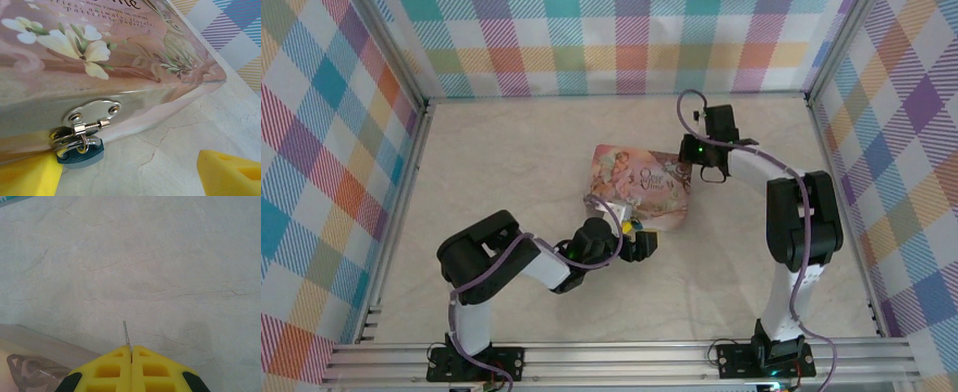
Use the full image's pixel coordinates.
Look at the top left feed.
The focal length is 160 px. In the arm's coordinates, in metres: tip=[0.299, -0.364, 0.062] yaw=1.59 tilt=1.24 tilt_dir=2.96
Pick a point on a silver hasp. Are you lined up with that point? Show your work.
Silver hasp: pixel (92, 116)
Going straight down, the gripper lands at: (101, 177)
Gap right in the image ≈ -0.033 m
Gap up in the image ≈ 0.005 m
Image right, in the arm's axes = (cos(yaw), sin(yaw)) = (cos(1.59), sin(1.59)) = (-0.019, 1.000)
Image up, in the arm's axes = (-sin(yaw), cos(yaw)) = (-1.000, -0.019)
Move = gap right × image right + gap up × image up = -0.033 × (-0.019, 1.000) + 0.005 × (-1.000, -0.019) = (-0.004, -0.033) m
New position = tip + move = (0.299, -0.364) + (-0.004, -0.033) = (0.295, -0.397) m
Distance to move = √((-0.004)² + (-0.033)²) = 0.033 m
Lined up (within 0.02 m)? 0.033 ≥ 0.02, so no
